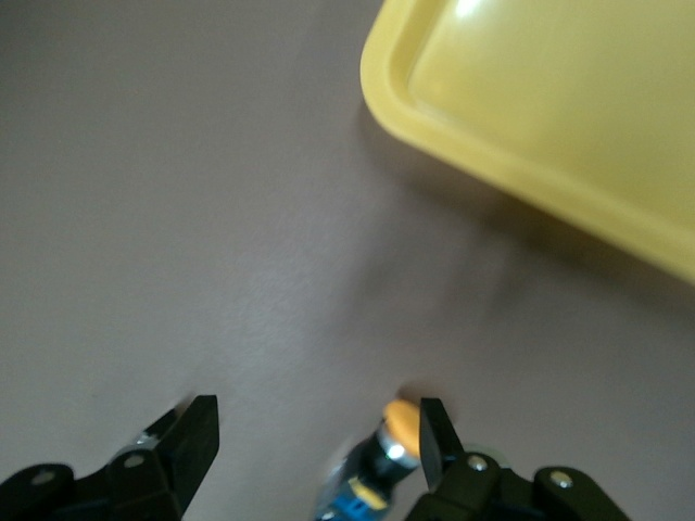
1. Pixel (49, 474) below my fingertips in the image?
Yes.
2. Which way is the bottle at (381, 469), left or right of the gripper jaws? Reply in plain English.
The side of the gripper that the bottle at (381, 469) is on is the right.
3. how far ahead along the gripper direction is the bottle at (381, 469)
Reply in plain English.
The axial distance from the jaws to the bottle at (381, 469) is 5.4 cm.
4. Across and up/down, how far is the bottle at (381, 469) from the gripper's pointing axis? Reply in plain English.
To center the bottle at (381, 469) on the tool axis, the gripper moves 2.8 cm right and 5.8 cm down.
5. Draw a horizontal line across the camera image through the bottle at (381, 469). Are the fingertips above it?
Yes.
